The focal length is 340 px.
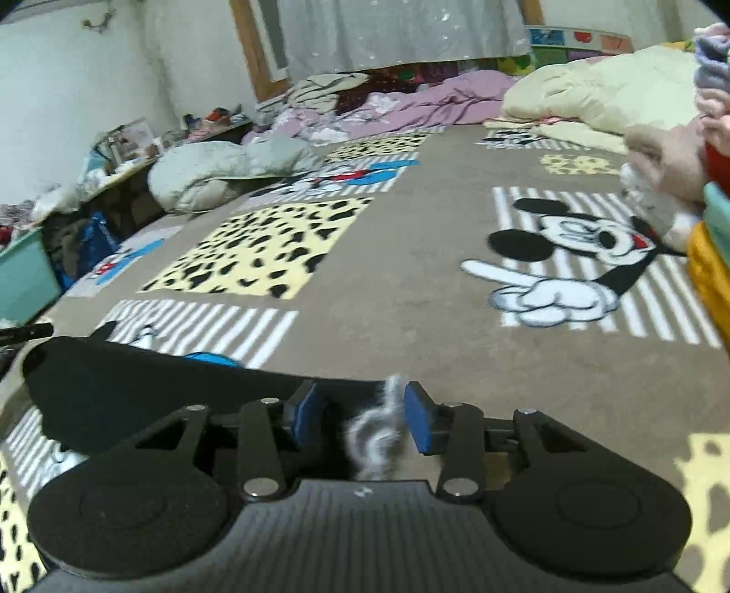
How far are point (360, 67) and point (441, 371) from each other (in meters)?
1.593

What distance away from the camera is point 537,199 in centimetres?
36.6

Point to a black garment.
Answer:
(113,388)

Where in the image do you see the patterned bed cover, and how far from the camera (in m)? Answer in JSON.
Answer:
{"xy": [411, 291], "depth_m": 0.273}

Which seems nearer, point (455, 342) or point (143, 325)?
point (455, 342)

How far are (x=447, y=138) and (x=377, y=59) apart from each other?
0.839 meters

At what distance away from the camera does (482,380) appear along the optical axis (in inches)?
7.33

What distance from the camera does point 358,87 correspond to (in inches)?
49.17

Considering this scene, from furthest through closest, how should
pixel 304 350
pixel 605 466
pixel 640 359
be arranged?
pixel 304 350 > pixel 640 359 > pixel 605 466

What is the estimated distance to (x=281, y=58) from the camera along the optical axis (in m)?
1.460

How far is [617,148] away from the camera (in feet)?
1.560

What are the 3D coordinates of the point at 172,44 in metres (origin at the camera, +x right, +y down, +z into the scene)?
(-1.255, -1.751, 1.469)

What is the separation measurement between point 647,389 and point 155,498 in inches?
8.84

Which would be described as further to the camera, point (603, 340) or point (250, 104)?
point (250, 104)

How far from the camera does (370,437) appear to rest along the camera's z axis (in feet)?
0.473

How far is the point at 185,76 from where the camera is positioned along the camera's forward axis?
1.614m

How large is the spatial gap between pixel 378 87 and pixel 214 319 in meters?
1.389

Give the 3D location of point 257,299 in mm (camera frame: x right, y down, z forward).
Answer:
(-102, -8, 320)

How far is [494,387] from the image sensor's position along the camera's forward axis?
18.0 cm

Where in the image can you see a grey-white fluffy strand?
(379, 433)
